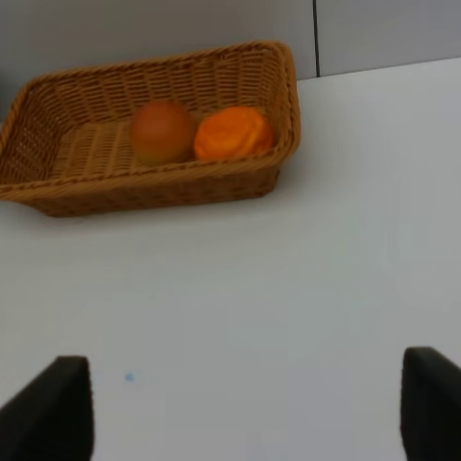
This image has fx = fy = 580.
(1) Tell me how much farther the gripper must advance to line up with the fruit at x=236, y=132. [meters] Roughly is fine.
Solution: 0.41 metres
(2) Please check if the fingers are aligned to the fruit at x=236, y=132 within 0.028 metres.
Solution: no
